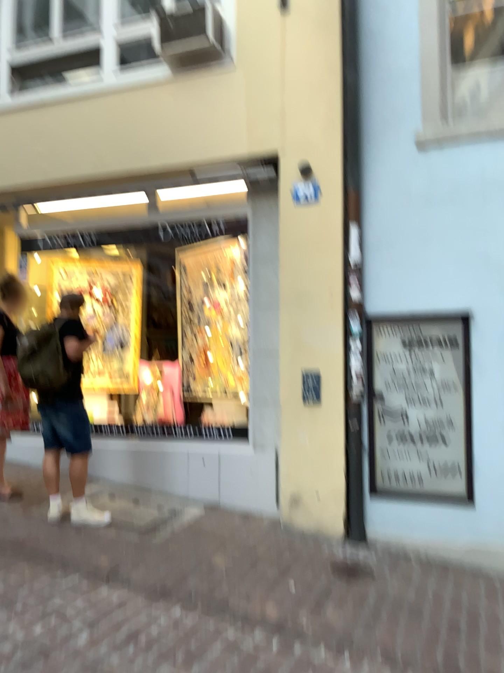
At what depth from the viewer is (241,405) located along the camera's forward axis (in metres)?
4.80

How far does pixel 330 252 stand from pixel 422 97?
134 cm

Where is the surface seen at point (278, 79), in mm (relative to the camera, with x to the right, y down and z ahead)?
(222, -2035, 4562)

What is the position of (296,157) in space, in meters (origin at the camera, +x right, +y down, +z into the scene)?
(0.36, -1.36, 4.44)

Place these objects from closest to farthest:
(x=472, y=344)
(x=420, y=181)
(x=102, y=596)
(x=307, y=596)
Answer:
1. (x=102, y=596)
2. (x=307, y=596)
3. (x=472, y=344)
4. (x=420, y=181)

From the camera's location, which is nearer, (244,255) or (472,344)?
(472,344)

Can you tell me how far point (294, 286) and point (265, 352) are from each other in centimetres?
63

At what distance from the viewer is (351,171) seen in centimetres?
430

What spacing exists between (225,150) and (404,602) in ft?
11.8

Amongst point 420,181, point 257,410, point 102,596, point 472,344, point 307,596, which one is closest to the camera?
point 102,596

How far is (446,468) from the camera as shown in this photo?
156 inches

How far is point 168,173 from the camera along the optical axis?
4.78m

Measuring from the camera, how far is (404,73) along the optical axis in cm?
436

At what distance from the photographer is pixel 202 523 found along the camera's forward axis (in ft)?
14.6

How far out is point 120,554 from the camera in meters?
3.73

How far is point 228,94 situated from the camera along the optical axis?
4.67 m

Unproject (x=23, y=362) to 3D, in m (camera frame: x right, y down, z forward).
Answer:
(-1.60, 0.24, 3.95)

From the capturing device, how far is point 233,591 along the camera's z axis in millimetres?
3373

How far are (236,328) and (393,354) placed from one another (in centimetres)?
139

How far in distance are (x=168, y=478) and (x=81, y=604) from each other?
1890 millimetres

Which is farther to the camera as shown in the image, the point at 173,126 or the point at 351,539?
the point at 173,126

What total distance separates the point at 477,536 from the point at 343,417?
120 centimetres

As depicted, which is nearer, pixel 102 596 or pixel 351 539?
pixel 102 596
